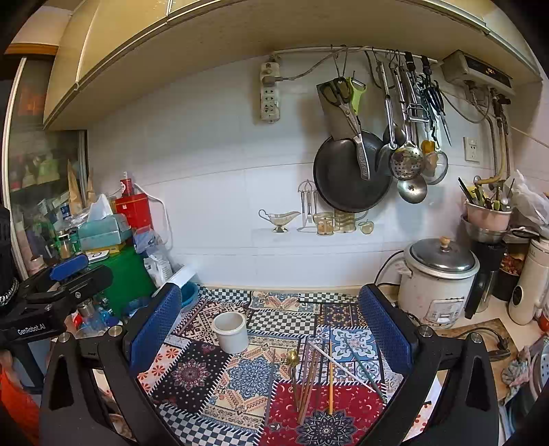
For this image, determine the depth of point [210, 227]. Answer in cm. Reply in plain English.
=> Point [210, 227] is at a depth of 74 centimeters.
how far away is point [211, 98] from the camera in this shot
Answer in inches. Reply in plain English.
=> The z-distance from the camera to point [211, 98] is 24 inches.
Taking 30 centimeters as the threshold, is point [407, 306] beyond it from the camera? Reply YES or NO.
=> YES
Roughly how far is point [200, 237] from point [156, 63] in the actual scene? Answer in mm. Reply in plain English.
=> Point [200, 237] and point [156, 63] sit about 631 millimeters from each other.
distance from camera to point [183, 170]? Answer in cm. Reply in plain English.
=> Looking through the camera, point [183, 170] is about 69 centimeters away.
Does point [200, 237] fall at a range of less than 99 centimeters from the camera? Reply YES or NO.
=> YES
